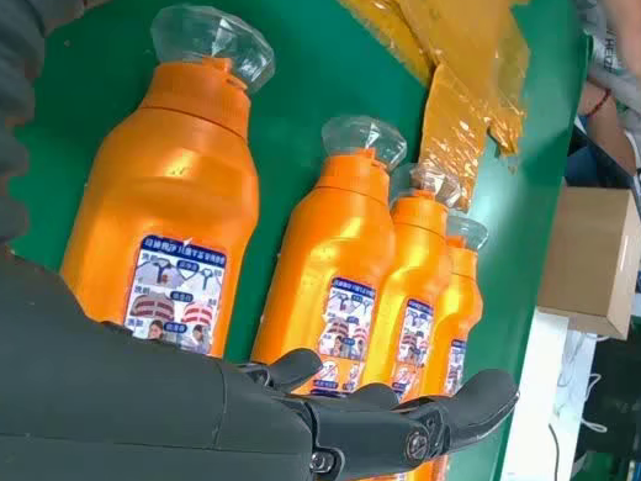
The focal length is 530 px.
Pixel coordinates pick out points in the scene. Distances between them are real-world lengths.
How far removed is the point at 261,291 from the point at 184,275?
132mm

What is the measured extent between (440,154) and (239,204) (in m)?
0.315

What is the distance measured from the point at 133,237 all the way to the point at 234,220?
4.4cm

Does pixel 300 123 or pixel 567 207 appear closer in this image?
pixel 300 123

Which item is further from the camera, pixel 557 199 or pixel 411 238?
pixel 557 199

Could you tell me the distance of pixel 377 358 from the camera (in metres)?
0.395

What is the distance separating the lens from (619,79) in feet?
2.871

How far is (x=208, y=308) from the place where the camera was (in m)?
0.254

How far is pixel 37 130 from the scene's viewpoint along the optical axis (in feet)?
0.862

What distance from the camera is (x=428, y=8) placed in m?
0.488

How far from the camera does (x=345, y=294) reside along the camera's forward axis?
35.0 centimetres

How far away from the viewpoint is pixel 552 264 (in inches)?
32.87

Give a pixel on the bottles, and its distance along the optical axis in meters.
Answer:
[169,225], 0.240 meters

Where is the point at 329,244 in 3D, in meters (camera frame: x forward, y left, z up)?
(0.346, -0.007, -0.003)

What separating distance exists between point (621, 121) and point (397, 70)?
2.162 feet

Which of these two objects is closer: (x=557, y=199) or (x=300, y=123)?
(x=300, y=123)

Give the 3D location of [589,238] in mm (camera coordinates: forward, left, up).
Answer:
(811, -436, 4)

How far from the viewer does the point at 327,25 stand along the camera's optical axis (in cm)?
40.1
